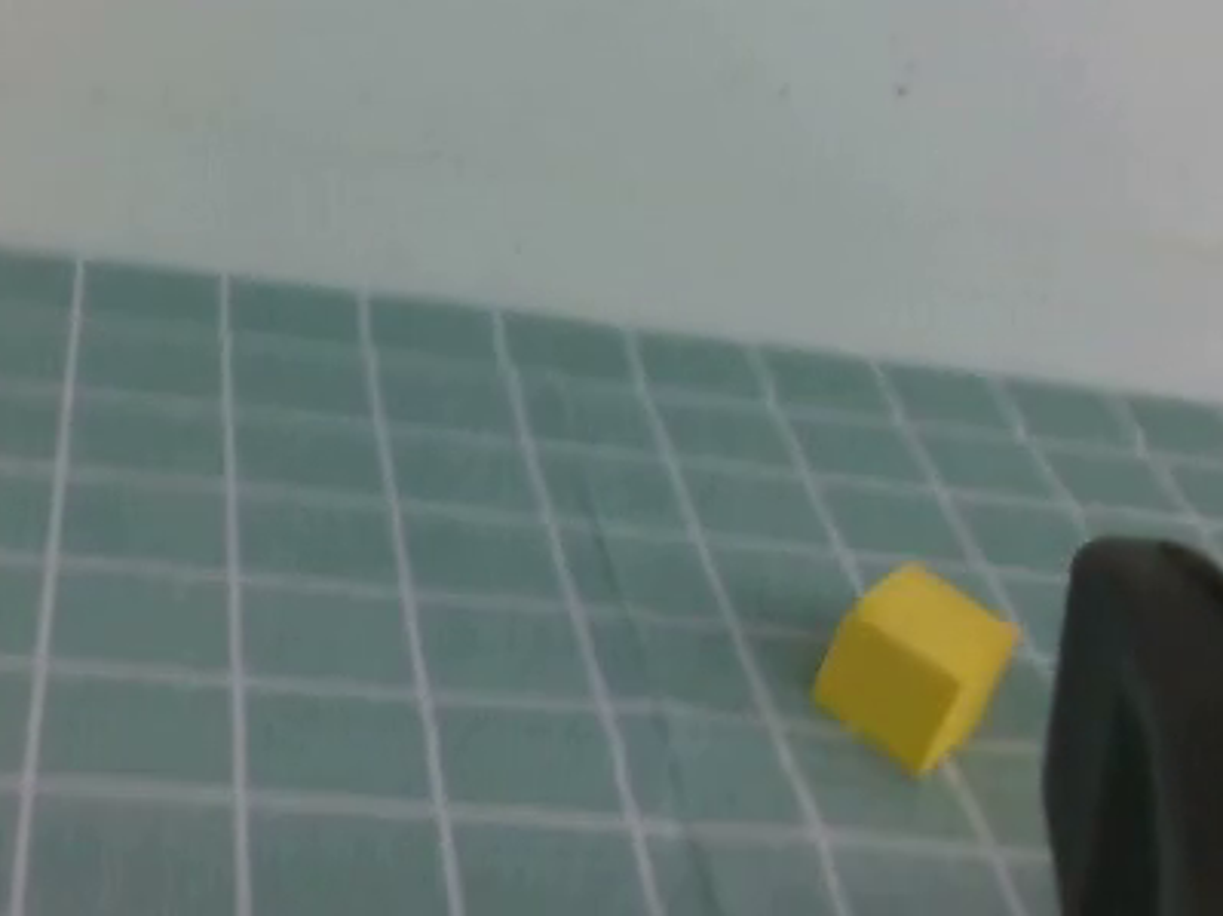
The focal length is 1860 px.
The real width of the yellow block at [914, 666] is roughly 4.7 centimeters.
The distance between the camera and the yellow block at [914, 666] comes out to 49.4 centimeters.
